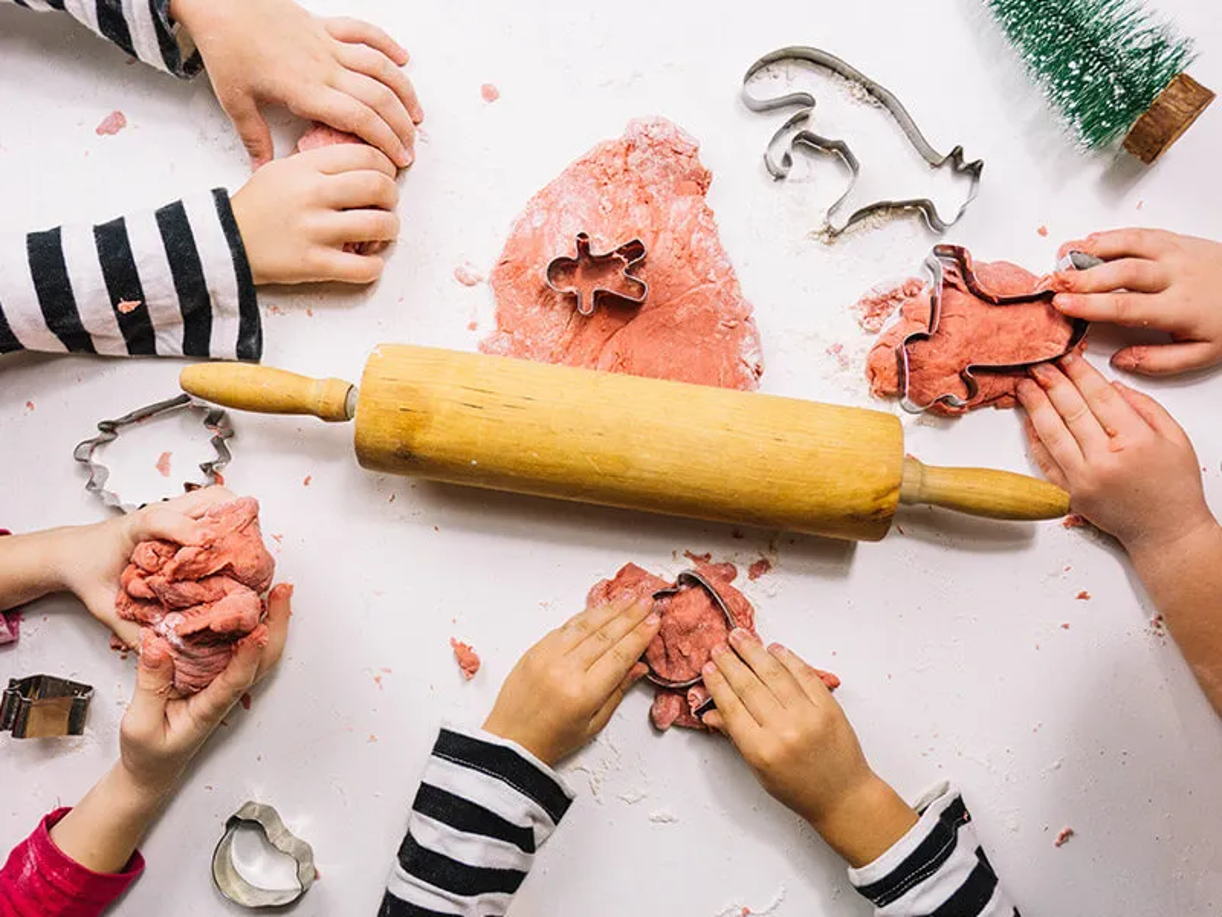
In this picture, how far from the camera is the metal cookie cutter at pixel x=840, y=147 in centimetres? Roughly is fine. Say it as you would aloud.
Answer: seventy-five centimetres
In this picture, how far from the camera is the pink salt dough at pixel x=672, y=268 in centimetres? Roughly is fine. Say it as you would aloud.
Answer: seventy-three centimetres
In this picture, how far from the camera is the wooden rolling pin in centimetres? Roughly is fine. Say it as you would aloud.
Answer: sixty-eight centimetres
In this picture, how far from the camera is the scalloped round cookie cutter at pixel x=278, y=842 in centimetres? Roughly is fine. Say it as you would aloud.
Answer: seventy-three centimetres
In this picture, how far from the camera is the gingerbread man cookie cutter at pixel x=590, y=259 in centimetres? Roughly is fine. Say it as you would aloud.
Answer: seventy-three centimetres
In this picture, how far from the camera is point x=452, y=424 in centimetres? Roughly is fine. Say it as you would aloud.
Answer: sixty-eight centimetres
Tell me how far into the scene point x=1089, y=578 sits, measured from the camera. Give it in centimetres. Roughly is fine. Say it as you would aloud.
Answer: seventy-four centimetres
